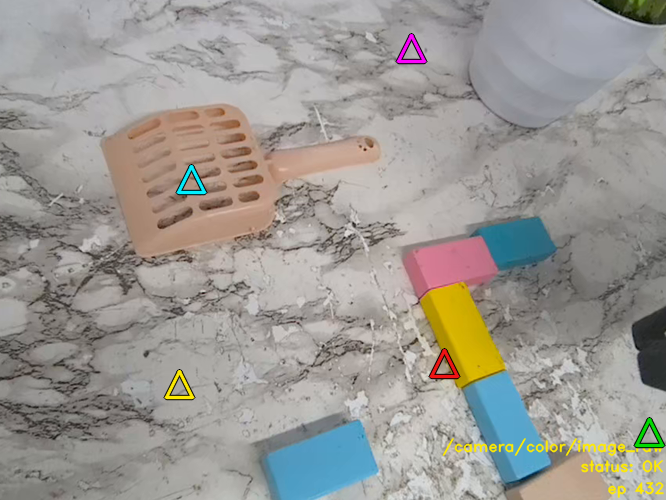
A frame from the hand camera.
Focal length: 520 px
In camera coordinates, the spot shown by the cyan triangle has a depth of thirty-two centimetres.
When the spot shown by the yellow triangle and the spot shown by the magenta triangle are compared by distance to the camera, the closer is the spot shown by the yellow triangle.
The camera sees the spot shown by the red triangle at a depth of thirty-four centimetres.
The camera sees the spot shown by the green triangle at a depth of thirty-seven centimetres.
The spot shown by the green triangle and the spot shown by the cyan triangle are thirty-five centimetres apart.
